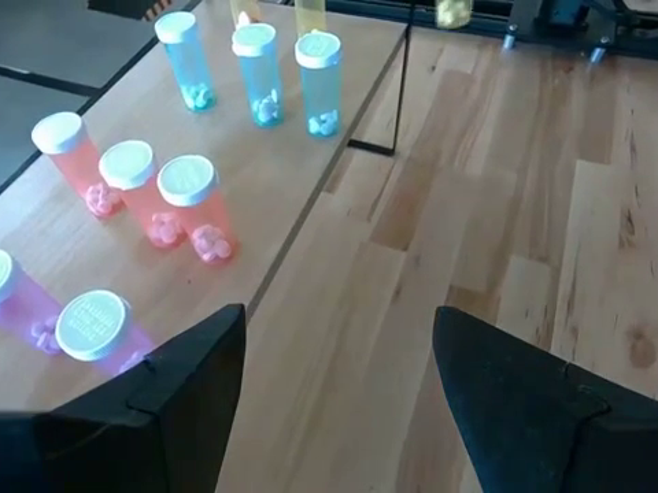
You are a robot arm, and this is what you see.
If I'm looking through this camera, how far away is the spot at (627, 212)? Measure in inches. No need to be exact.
17in
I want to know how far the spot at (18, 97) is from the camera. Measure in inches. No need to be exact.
77in
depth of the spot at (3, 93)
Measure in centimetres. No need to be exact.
198cm
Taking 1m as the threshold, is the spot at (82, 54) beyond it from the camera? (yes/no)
yes
